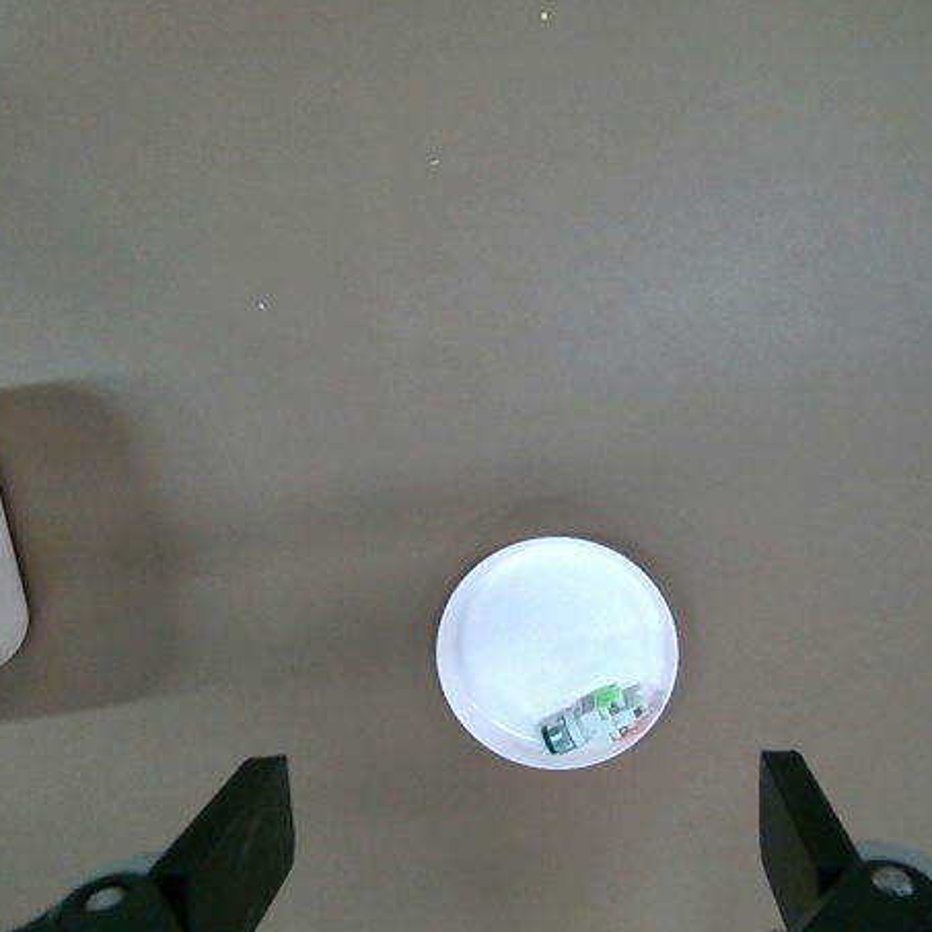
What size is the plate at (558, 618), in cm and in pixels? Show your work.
True size ≈ 18.4 cm
Edges: (437, 653), (677, 653)
Apparent size = 677 - 437 = 240 px
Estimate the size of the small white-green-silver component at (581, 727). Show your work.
True size ≈ 8.4 cm
Edges: (546, 745), (645, 696)
Apparent size = √((645 - 546)² + (745 - 696)²) = 110 px
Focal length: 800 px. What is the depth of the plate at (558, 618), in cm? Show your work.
Depth = focal length × true size / apparent size = 800 × 18.4 / 240 = 61.3 cm
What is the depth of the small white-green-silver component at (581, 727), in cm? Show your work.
Depth = focal length × true size / apparent size = 800 × 8.4 / 110 = 61.1 cm
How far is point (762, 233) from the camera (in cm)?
58.1
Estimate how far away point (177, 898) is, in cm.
11.2
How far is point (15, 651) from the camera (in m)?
0.611
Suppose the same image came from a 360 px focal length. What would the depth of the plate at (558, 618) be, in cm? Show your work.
Depth = focal length × true size / apparent size = 360 × 18.4 / 240 = 27.6 cm
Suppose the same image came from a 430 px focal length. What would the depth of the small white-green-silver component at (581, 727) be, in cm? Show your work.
Depth = focal length × true size / apparent size = 430 × 8.4 / 110 = 32.8 cm
